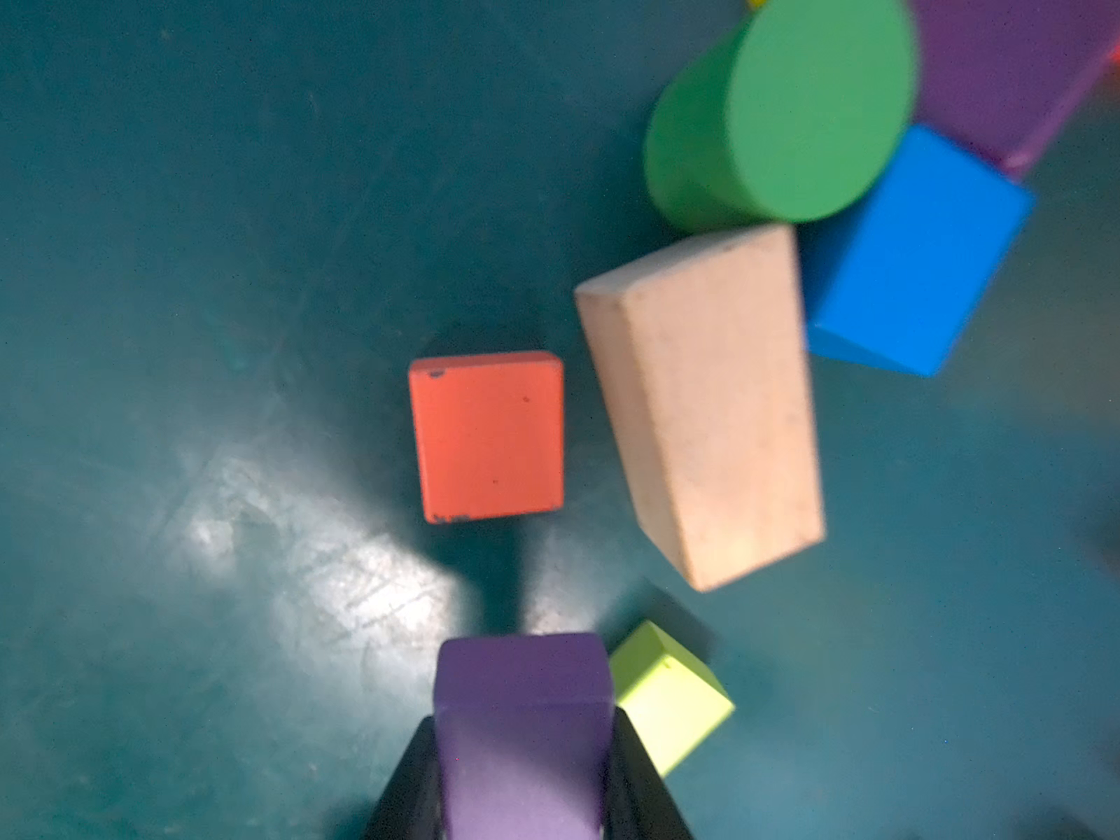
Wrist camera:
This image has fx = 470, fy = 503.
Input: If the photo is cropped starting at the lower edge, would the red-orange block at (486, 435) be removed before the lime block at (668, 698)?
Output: no
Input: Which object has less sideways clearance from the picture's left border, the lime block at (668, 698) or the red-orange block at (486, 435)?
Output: the red-orange block
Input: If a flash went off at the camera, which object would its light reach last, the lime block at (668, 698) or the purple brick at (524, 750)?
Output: the lime block
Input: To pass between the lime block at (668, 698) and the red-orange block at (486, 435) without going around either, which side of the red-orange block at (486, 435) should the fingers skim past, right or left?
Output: right
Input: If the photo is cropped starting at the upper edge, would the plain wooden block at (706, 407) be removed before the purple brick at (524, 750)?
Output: yes
